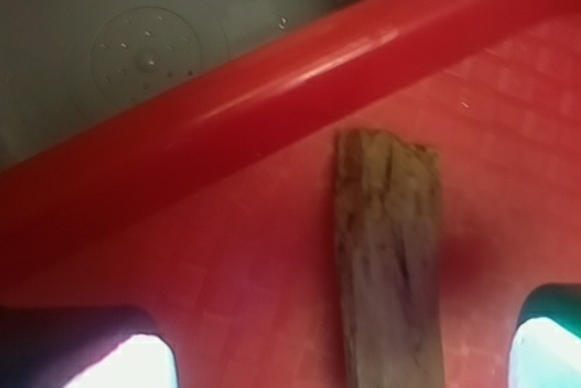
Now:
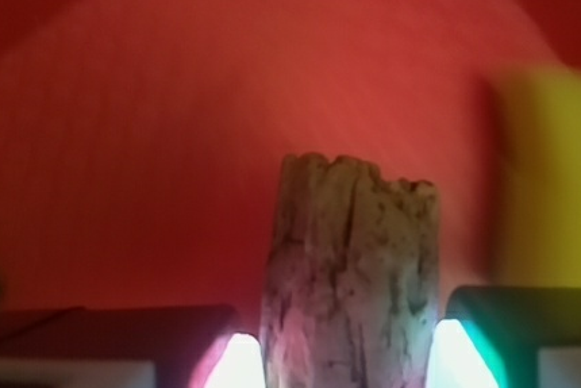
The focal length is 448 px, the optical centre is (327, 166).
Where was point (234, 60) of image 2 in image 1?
[496, 232]
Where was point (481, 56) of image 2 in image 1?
out of view
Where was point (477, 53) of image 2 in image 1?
out of view
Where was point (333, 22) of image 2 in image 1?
out of view
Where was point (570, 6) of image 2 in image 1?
out of view
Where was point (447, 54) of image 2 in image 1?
out of view
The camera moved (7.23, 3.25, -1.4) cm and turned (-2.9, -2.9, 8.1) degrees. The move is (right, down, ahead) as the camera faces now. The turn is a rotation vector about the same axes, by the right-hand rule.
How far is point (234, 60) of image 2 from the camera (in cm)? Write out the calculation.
Same point in image 1: (496, 232)
Lens distortion: small
With the camera's turn undone = (496, 232) rotated by (2.9, 2.9, -8.1) degrees = (528, 184)
Shift in x = 528 - 234 = 294 px
Pixels from centre = 528 - 327 = 201 px
Depth = (focal length × move right - pixels from centre × move ahead) / shift = (448 × 7.23 - 201 × (-1.4)) / 294 = (3239.04 - (-281.4)) / 294 = 3520.44 / 294 = 12.0 cm
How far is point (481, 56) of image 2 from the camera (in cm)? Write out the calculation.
Same point in image 1: out of view, so can't triangulate
Depth ≈ 12.0 cm
